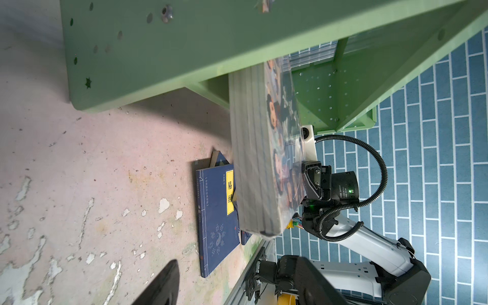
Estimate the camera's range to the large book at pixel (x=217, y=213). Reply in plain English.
The range from the camera to the large book at pixel (x=217, y=213) is 340 mm.
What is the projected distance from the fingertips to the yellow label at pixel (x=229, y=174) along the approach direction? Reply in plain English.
The gripper's remaining advance to be level with the yellow label at pixel (x=229, y=174) is 269 mm.
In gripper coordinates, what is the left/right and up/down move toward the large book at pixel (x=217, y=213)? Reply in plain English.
To center the large book at pixel (x=217, y=213) on the tool axis, the gripper moves 36 mm to the left and 142 mm down.
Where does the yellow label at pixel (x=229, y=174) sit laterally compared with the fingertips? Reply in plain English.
The lateral move that lines the hand up with the yellow label at pixel (x=229, y=174) is 14 mm to the left.
